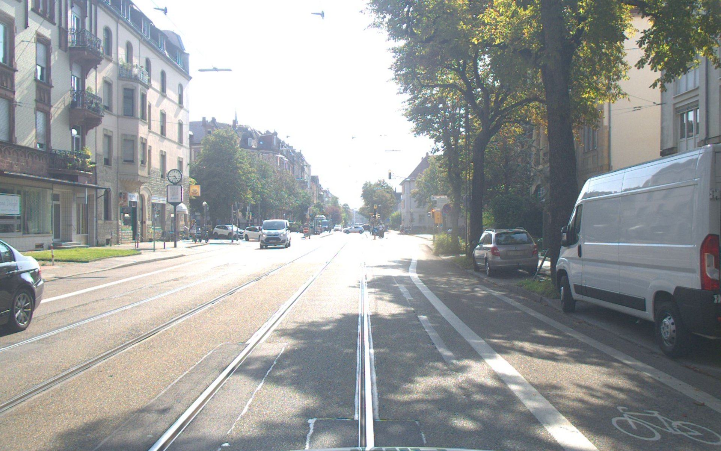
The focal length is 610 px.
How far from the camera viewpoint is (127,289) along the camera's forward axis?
14938 millimetres

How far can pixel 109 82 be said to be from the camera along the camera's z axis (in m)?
40.9

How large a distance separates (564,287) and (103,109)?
3619 cm

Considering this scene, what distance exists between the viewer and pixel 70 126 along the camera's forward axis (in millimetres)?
35054

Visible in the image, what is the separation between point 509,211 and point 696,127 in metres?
11.7

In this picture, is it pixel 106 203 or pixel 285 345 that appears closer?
pixel 285 345

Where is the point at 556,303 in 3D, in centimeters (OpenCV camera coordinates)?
(396, 162, 1262)

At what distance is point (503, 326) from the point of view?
9.53m

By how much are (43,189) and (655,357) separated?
32.5 meters

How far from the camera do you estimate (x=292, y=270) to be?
21.0 metres

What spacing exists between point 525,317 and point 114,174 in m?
37.1

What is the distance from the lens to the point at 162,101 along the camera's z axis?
52029mm

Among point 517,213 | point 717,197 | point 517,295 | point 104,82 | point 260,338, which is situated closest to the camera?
point 717,197

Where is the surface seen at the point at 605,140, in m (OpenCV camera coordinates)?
(14.82, -4.80, 37.55)

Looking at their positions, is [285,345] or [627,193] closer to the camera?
[285,345]

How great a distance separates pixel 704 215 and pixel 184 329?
22.9ft

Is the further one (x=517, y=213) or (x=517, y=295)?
(x=517, y=213)

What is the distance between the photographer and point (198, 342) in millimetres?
7811

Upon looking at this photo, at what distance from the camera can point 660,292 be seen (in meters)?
8.06

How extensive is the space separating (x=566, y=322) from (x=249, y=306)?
575 cm

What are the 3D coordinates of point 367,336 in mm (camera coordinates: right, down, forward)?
(16, 1555, 8615)

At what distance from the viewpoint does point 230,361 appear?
268 inches

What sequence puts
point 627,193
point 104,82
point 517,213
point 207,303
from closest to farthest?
point 627,193 < point 207,303 < point 517,213 < point 104,82
